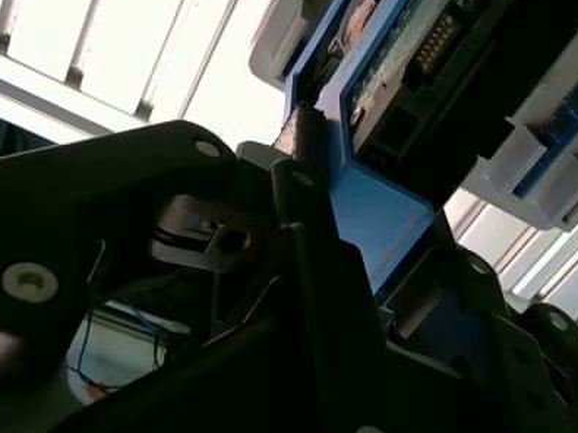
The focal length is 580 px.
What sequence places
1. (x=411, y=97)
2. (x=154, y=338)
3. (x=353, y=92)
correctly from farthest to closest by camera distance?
(x=154, y=338) → (x=353, y=92) → (x=411, y=97)

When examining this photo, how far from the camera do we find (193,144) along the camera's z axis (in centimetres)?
11.2

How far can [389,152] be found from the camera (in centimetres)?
13.1

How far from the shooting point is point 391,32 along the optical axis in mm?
149

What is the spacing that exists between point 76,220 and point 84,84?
256 mm

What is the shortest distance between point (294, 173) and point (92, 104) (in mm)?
236

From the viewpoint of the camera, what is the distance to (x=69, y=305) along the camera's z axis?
72 mm

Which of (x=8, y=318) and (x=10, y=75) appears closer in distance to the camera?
(x=8, y=318)

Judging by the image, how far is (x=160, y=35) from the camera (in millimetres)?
301

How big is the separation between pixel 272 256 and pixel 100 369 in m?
1.386

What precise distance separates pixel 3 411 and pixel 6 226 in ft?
0.079

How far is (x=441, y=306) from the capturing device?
120 millimetres

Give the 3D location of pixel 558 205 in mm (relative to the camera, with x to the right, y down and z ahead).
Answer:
(148, -6, 312)

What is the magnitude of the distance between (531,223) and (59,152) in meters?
0.306

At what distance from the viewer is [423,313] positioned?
0.126m

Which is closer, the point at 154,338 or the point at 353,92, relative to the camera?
the point at 353,92

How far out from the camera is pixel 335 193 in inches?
5.20

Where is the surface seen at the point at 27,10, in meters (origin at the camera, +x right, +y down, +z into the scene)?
(-0.133, -0.105, 0.298)

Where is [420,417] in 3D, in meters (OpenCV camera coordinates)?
(0.019, 0.028, 0.081)

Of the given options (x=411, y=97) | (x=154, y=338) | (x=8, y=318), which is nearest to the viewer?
(x=8, y=318)

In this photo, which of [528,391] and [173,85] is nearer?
[528,391]

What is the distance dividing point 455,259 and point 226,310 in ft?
0.169

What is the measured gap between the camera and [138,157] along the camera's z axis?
0.335 feet
